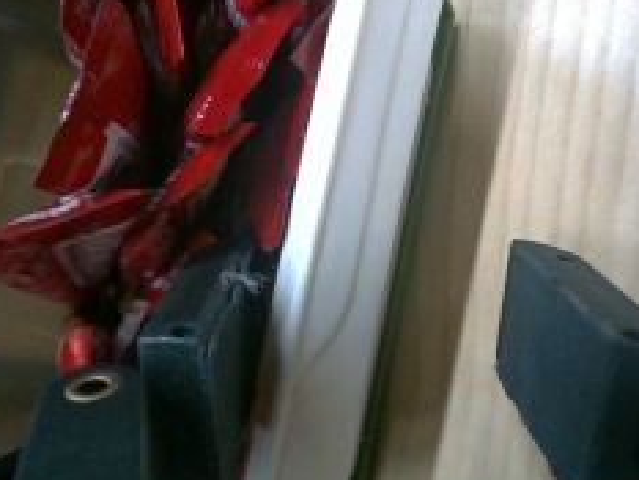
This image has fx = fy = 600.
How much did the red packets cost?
I can't tell the price of the red packets from the photo.
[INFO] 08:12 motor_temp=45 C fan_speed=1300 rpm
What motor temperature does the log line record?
The log line records a motor temperature of 45 C.
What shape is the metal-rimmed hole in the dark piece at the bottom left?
Round
What's the depth of the spot at <349, 240> in this frame in mm?
~96 mm.
Can you tell how far the spot at pixel <357, 360> is from the camera in mm?
~99 mm.
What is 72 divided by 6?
72 divided by 6 is 12.
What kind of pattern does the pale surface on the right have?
Wood grain lines
